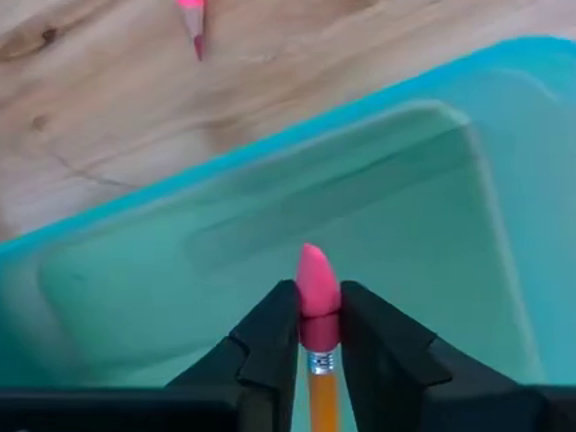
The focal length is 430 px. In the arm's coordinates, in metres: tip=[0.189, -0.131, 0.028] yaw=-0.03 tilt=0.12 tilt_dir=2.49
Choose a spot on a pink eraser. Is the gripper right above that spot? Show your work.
Pink eraser: pixel (316, 282)
Where the gripper would land: (325, 303)
Error right in the picture ≈ -0.002 m
Error up in the picture ≈ 0.009 m
Picture right, in the arm's axes = (cos(yaw), sin(yaw)) = (cos(-0.03), sin(-0.03)) = (1.000, -0.030)
Picture up, in the arm's axes = (-sin(yaw), cos(yaw)) = (0.030, 1.000)
Move = error right × picture right + error up × picture up = -0.002 × (1.000, -0.030) + 0.009 × (0.030, 1.000) = (-0.002, 0.009) m
Target = tip + move = (0.189, -0.131) + (-0.002, 0.009) = (0.187, -0.122) m
Distance to move = √((-0.002)² + 0.009²) = 0.009 m
Lined up (within 0.02 m)? 0.009 < 0.02, so yes
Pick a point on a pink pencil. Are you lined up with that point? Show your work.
Pink pencil: pixel (195, 12)
Where the gripper would land: (325, 303)
Error right in the picture ≈ -0.043 m
Error up in the picture ≈ 0.077 m
Picture right, in the arm's axes = (cos(yaw), sin(yaw)) = (cos(-0.03), sin(-0.03)) = (1.000, -0.030)
Picture up, in the arm's axes = (-sin(yaw), cos(yaw)) = (0.030, 1.000)
Move = error right × picture right + error up × picture up = -0.043 × (1.000, -0.030) + 0.077 × (0.030, 1.000) = (-0.041, 0.078) m
Target = tip + move = (0.189, -0.131) + (-0.041, 0.078) = (0.148, -0.053) m
Distance to move = √((-0.041)² + 0.078²) = 0.088 m
Lined up (within 0.02 m)? 0.088 ≥ 0.02, so no
